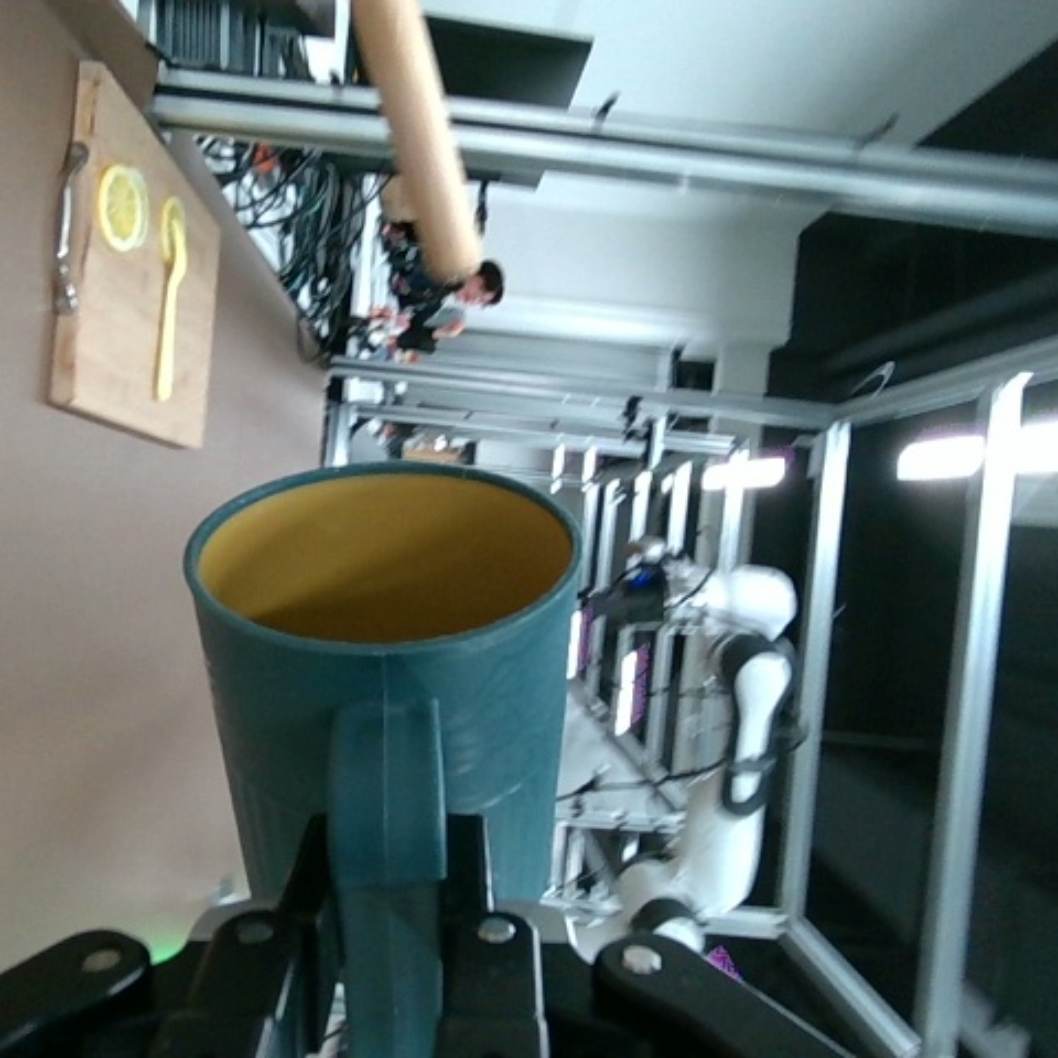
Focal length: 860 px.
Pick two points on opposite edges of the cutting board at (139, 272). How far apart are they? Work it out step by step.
True span ≈ 24.7 cm
Endpoints: (125, 428), (152, 132)
Span in the image = √((152 - 125)² + (428 - 132)²) = 297 px
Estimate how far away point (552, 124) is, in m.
0.670
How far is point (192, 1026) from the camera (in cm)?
9.1
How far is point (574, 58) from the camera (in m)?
1.176
